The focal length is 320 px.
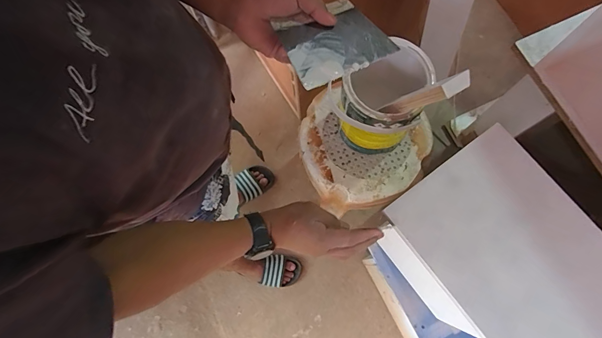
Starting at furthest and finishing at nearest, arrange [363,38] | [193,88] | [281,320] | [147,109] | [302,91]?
[281,320] → [302,91] → [363,38] → [193,88] → [147,109]

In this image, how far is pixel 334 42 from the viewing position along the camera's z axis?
0.37 m

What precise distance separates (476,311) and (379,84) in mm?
489

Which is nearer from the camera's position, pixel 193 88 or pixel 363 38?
pixel 193 88

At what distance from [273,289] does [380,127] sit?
2.686 ft

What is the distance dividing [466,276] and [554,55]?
0.59 m

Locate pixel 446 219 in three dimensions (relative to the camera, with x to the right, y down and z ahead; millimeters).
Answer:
(193, 67, 408)

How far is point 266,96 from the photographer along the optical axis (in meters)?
1.28

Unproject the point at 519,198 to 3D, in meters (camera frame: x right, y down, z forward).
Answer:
(0.294, 0.039, 0.405)

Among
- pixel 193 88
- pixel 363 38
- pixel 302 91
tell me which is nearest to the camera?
pixel 193 88

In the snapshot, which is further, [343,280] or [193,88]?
[343,280]

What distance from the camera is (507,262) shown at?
0.39m

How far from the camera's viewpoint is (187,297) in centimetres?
121.2

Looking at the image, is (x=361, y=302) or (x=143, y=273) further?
(x=361, y=302)

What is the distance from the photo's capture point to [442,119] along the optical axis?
3.928 feet

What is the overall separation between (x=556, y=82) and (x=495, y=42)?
25.48 inches

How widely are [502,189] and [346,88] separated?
29.3cm

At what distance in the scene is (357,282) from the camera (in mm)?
1074

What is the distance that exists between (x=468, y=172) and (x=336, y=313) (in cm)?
82.9

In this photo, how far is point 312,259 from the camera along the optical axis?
111.7cm

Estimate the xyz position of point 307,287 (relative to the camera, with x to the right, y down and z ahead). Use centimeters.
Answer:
(2.5, 41.9, 111.7)

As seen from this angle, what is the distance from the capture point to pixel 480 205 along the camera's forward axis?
16.07 inches

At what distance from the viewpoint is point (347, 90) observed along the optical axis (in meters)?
0.56
